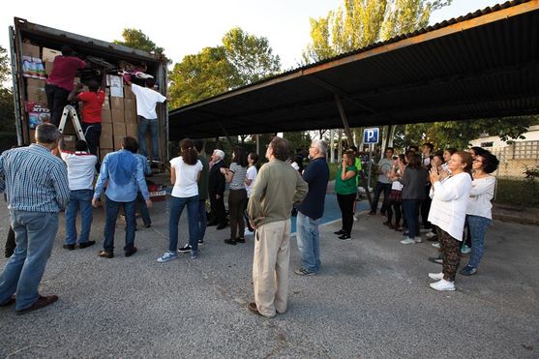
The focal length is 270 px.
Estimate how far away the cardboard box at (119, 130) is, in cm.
582.8
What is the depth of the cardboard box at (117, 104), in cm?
578.9
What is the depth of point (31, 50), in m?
5.047
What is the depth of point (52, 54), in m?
5.270
